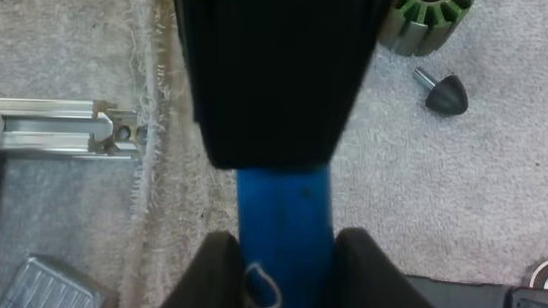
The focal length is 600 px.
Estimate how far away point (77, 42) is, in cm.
31.1
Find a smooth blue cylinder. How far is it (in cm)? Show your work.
Position in the image: (285, 230)
Edge pixels: (239, 245), (333, 241)
Apparent size = sqrt((333 - 239)^2 + (245 - 241)^2) = 94 px
True size: about 1.5 cm
Depth = focal length * true size / apparent size = 600 * 1.5 / 94 = 9.6 cm
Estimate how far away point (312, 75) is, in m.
0.07
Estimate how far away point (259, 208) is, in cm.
9.3
